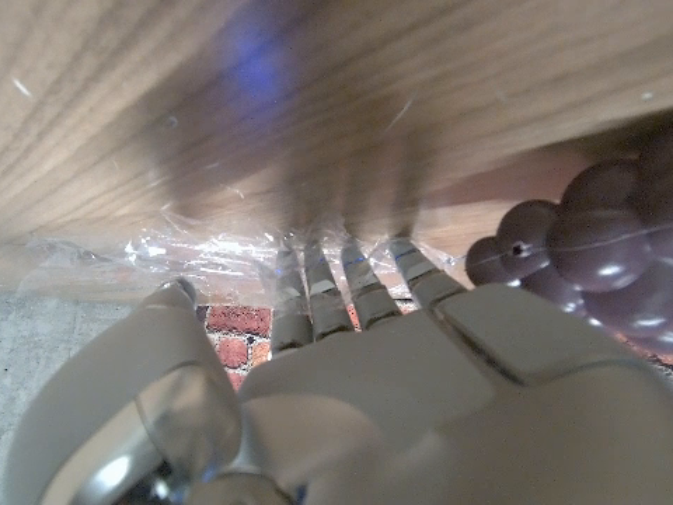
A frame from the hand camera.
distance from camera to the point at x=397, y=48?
6.8 cm.
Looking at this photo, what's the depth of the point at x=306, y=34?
6.2 cm.
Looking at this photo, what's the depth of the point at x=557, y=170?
12.1 cm.
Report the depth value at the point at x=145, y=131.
8.6 cm.
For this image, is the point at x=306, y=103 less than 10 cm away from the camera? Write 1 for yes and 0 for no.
1
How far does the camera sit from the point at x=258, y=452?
5.1 cm.
